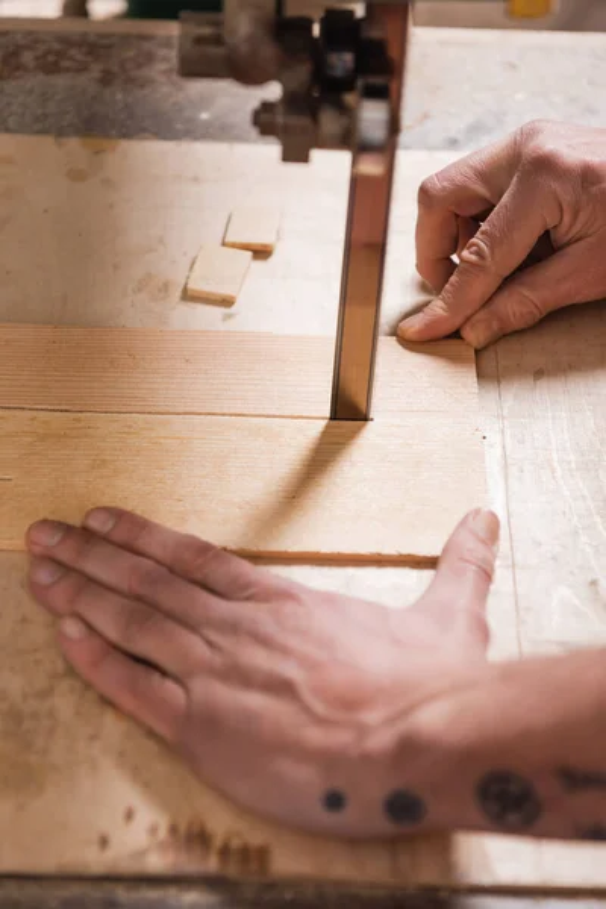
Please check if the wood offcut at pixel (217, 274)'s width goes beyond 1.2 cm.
Yes
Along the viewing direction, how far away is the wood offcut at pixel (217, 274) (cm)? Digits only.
61.1
